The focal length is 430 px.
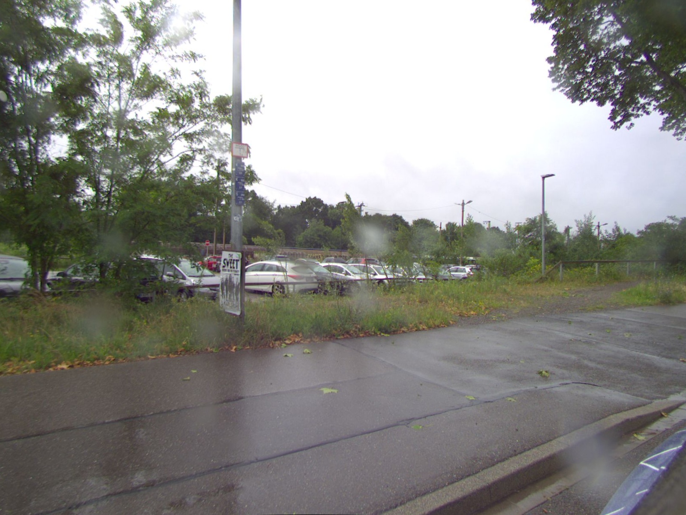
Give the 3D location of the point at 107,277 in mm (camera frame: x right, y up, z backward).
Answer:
(-4535, -369, -7883)

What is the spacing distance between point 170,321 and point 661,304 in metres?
12.6

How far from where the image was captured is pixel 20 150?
23.4ft

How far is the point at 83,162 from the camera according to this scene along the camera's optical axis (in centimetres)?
796

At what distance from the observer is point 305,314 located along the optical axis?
22.0ft

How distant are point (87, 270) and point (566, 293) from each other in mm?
13418

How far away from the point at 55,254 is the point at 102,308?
1.76 metres

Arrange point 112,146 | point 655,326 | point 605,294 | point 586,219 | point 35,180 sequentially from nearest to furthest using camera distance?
point 35,180
point 112,146
point 655,326
point 605,294
point 586,219

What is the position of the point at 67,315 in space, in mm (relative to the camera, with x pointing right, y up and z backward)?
(-3818, -773, -5647)

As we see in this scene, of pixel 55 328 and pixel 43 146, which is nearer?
pixel 55 328

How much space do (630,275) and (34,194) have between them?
960 inches

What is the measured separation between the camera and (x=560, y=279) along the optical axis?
18.6 m

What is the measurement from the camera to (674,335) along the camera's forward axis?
7964 mm

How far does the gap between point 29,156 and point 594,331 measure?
11.5 meters

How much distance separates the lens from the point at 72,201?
7.48m

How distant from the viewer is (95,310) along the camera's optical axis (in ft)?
22.5

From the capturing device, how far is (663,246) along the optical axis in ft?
83.6

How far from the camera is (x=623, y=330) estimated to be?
8302 millimetres

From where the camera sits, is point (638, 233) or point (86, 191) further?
point (638, 233)

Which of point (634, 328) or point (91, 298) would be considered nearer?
point (91, 298)

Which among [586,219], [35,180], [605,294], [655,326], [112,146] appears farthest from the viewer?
[586,219]

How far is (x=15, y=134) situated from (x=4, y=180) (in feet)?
2.87

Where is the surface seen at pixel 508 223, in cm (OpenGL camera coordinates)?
(1110, 223, -2969)
